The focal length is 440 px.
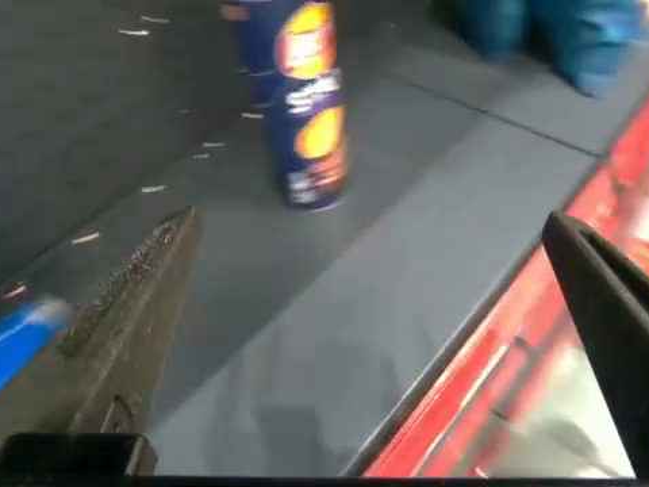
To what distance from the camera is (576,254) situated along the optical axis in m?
0.104

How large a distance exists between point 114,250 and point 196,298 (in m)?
0.095

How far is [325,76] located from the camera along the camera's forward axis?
1.067 feet

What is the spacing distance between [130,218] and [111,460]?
0.374 metres

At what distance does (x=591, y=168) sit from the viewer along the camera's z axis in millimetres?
384

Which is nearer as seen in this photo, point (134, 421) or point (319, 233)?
point (134, 421)

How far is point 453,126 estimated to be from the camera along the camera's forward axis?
42.7 centimetres

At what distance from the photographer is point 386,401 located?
30.1 centimetres

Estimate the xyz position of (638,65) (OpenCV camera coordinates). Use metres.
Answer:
(0.324, -0.183, 0.447)

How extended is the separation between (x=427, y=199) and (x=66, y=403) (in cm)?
34.9

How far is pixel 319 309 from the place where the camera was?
0.345m

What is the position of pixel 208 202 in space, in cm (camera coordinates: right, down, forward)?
(-10.7, -3.8, 41.7)

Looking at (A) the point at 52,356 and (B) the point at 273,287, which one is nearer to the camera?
(A) the point at 52,356

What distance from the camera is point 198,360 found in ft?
1.093

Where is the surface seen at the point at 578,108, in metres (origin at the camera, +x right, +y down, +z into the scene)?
(0.246, -0.130, 0.422)

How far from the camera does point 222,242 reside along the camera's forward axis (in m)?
0.391

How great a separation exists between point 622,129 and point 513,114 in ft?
0.326

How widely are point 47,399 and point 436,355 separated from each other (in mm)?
280

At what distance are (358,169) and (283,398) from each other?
215mm

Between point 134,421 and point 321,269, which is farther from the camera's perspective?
point 321,269

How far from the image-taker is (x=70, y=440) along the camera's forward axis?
64 mm
